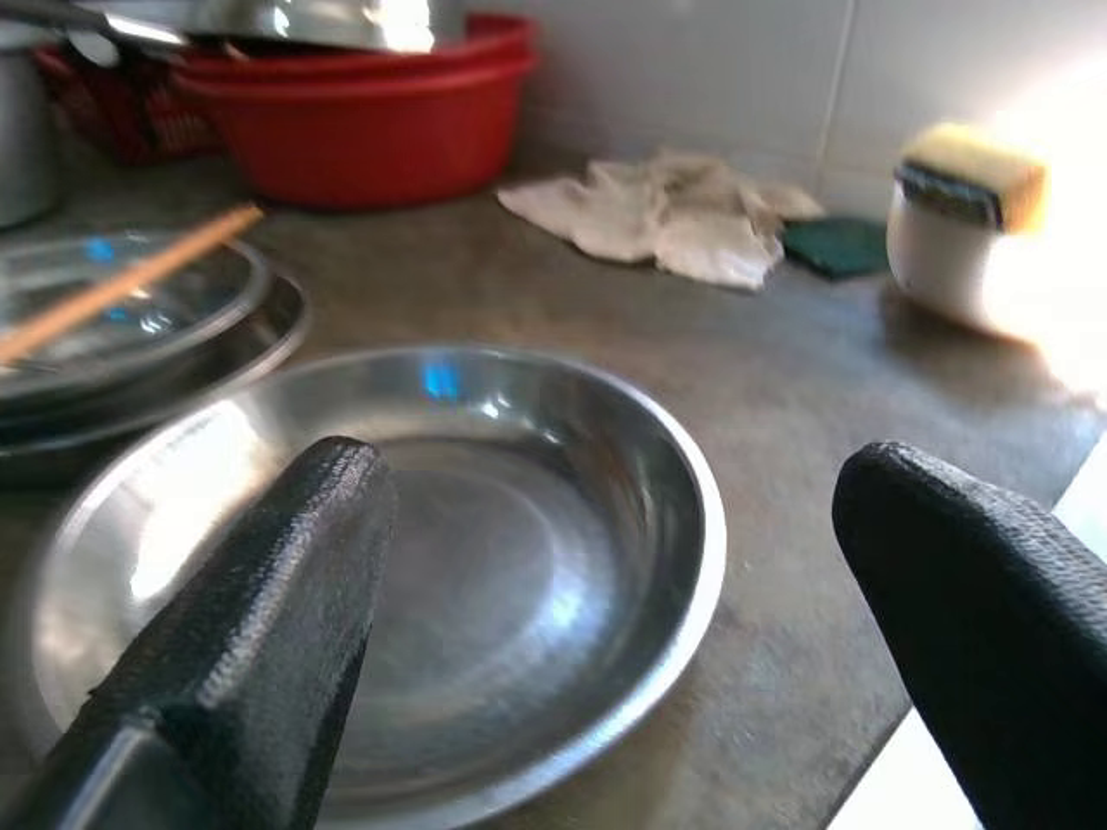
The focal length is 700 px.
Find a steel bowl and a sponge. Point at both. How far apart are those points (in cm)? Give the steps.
Steel bowl: pixel (556, 574), depth ≈ 21.7 cm
Sponge: pixel (959, 172), depth ≈ 31.6 cm
Gap in the image plane ≈ 23.9 cm
Depth gap = 31.6 − 21.7 = 9.9 cm
Distance = √(gap in the image plane² + depth gap²) = √(23.9² + 9.9²) = 25.9 cm
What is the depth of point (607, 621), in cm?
19.9
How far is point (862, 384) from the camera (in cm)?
31.6
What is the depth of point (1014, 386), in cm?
31.3
